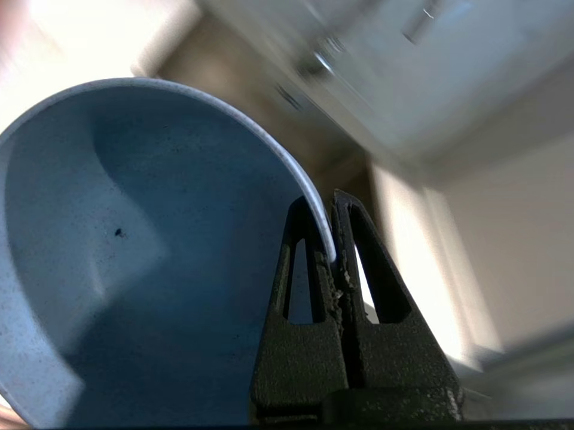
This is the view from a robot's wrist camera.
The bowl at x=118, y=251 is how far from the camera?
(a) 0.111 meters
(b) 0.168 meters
(b)
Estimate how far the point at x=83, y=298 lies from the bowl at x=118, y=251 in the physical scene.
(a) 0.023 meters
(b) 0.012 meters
(a)
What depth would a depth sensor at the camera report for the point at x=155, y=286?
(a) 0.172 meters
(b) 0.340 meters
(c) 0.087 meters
(a)
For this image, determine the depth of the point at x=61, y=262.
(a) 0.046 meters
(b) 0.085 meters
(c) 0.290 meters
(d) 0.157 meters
(d)
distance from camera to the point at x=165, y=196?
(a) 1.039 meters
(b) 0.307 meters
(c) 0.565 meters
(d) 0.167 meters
(d)
